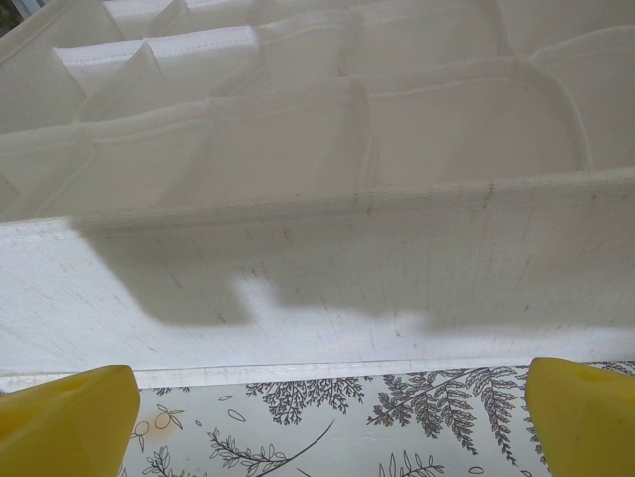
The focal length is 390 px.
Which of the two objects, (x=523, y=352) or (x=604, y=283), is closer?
(x=604, y=283)

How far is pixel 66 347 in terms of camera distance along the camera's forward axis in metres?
0.148

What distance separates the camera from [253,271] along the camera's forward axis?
108mm

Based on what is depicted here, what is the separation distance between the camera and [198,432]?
160mm

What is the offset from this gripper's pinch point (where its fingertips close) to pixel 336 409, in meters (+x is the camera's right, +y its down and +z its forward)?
(0.005, 0.035, 0.064)

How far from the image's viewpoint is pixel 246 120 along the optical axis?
0.508 ft

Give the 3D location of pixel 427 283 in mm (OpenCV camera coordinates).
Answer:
(30, 13, 109)

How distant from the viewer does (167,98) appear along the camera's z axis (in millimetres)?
208

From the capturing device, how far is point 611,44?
13.7cm

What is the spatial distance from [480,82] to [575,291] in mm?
82

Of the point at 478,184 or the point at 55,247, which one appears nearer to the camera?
the point at 478,184

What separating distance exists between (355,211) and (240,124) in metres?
0.087

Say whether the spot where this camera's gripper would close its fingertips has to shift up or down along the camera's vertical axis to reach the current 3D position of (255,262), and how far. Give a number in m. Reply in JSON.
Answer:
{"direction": "up", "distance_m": 0.028}

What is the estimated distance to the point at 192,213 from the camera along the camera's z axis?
0.092 m

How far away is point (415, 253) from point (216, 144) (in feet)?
0.308

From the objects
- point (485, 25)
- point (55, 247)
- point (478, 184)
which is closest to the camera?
point (478, 184)

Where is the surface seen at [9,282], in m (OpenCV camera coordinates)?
(-0.094, 0.013, 0.115)

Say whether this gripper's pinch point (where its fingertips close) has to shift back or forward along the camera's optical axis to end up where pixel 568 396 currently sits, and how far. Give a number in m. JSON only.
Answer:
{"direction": "back", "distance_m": 0.017}

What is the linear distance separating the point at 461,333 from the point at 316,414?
0.069m

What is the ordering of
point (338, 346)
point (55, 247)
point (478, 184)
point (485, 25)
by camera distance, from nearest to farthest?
point (478, 184)
point (55, 247)
point (338, 346)
point (485, 25)

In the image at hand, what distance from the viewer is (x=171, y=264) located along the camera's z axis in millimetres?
107

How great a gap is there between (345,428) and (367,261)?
85mm

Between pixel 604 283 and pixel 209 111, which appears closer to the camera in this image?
pixel 604 283

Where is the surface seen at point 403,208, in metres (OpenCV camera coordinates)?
(0.018, -0.007, 0.086)

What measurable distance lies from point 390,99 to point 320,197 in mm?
80

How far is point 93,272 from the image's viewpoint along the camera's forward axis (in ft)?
0.363

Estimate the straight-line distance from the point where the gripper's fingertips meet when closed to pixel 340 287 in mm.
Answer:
28
